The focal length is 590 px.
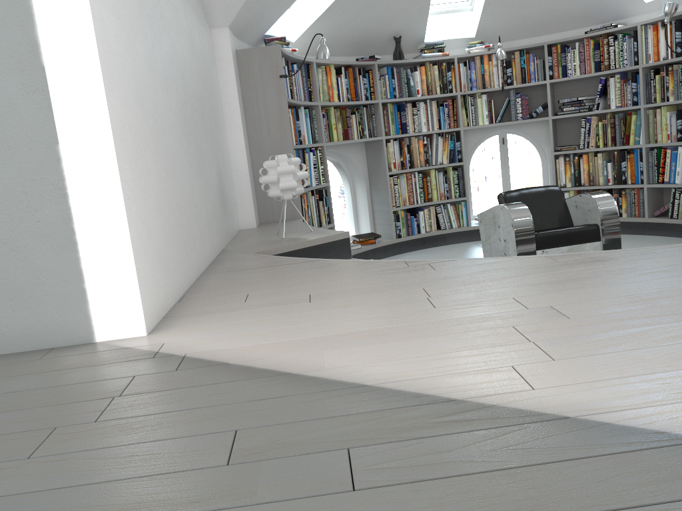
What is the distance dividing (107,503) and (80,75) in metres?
1.30

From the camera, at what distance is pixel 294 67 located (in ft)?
17.1

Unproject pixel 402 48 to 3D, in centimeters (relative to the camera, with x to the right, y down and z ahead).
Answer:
(68, -209, 653)

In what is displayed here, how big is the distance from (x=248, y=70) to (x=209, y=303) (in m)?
2.81

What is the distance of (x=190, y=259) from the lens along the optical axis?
2.67 metres

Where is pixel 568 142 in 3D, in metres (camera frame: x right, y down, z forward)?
(2.52, -1.05, 6.53)

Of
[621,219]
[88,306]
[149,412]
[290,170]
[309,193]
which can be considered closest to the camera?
[149,412]

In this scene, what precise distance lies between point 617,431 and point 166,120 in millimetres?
2143

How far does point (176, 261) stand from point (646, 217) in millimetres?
5070

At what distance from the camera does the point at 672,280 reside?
5.97 ft

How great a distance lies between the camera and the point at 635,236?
19.4 feet

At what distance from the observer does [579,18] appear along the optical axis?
6.16m

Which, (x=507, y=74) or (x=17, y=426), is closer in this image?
(x=17, y=426)

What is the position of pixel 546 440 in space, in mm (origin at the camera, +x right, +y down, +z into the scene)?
(344, 339, 987)

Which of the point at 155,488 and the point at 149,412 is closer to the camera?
the point at 155,488

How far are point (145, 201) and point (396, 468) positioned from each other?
1.45m

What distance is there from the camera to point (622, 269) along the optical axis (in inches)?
79.6

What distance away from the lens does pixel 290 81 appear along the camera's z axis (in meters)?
5.03

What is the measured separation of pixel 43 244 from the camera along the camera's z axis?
6.04 feet

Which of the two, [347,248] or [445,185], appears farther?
[445,185]

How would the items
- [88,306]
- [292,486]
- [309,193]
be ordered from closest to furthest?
[292,486] < [88,306] < [309,193]

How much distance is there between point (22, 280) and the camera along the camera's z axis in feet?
6.08

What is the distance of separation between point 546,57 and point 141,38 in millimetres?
5004
